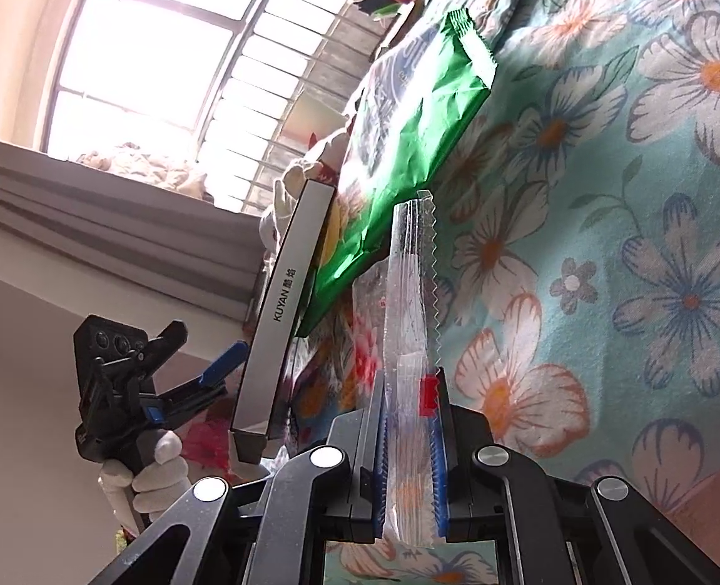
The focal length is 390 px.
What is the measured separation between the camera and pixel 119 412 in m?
0.250

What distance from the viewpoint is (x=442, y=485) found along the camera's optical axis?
2.86 inches

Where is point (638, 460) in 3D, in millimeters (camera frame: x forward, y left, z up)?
(89, -86, -55)

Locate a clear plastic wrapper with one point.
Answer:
(410, 284)

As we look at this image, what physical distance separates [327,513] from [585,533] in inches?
2.08

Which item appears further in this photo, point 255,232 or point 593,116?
point 255,232

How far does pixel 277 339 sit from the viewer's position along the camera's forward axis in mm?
312

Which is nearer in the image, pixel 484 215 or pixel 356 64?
pixel 484 215

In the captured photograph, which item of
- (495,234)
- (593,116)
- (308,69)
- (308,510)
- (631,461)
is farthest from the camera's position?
(308,69)

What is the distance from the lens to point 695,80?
0.081 meters

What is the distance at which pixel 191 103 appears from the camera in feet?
6.979

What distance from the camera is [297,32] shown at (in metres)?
1.881

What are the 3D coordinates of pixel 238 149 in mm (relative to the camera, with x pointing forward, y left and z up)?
(2287, 817, 913)

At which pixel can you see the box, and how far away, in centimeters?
(284, 315), 31.0 centimeters

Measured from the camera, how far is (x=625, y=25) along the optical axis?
0.387ft

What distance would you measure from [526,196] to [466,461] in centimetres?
13.1

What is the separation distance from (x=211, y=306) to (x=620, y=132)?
1.628 metres

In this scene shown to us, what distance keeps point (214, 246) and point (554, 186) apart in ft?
5.202

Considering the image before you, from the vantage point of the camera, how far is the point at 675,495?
0.073m
